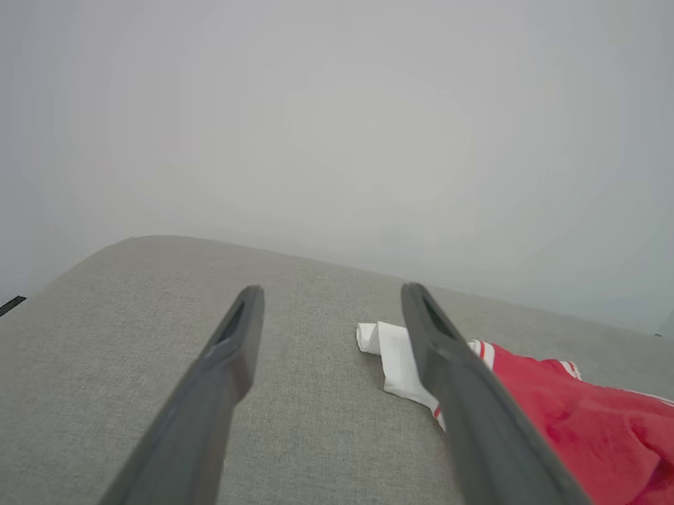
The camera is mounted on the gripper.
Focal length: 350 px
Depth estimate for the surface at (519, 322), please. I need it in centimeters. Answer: 38.6
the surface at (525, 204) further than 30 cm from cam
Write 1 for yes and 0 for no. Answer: 1
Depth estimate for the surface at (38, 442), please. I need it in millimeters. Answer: 201
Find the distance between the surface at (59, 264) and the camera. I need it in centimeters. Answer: 64.8
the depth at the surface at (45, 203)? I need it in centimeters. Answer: 59.7
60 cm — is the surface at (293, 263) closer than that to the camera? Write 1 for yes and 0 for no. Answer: 1
